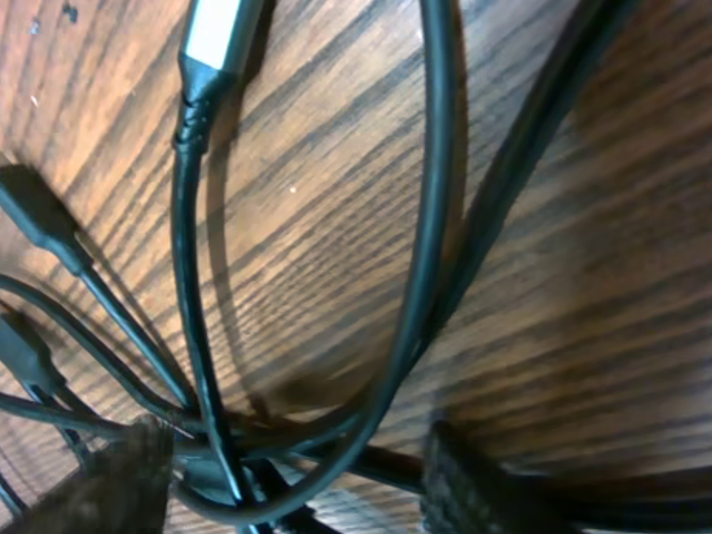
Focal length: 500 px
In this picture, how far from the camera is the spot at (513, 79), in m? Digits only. 0.071
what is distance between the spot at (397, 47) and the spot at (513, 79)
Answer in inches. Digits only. 0.7
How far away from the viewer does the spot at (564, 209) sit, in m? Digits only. 0.075
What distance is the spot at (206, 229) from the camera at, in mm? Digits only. 108
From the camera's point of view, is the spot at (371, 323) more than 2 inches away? Yep.
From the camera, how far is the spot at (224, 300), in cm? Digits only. 11.4
